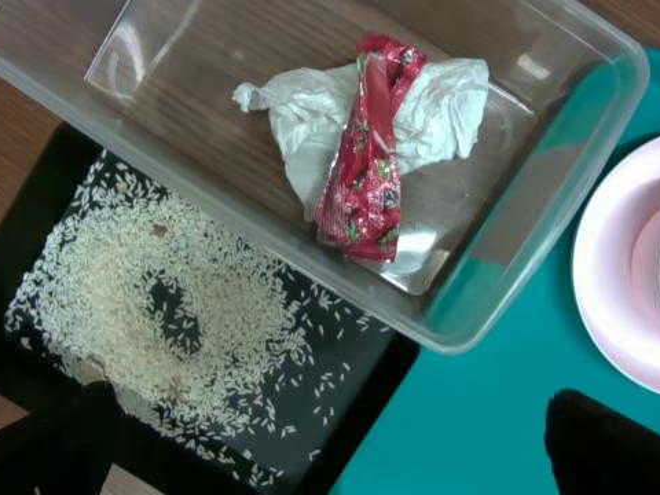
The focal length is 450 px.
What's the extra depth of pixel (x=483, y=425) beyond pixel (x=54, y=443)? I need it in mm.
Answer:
248 millimeters
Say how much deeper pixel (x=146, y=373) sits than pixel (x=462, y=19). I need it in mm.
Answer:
46 millimeters
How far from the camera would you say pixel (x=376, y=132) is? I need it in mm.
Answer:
257 millimeters
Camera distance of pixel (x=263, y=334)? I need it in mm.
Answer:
321 millimeters
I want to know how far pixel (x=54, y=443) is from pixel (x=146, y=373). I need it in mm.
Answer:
270 millimeters
